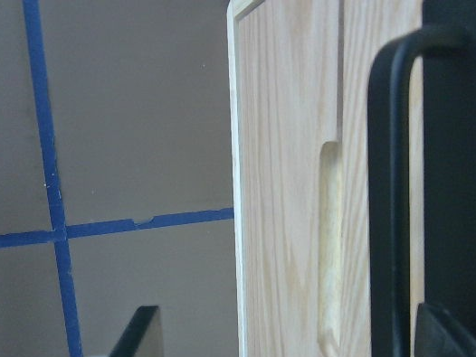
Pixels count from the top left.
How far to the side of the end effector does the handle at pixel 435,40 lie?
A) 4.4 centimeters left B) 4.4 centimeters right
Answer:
B
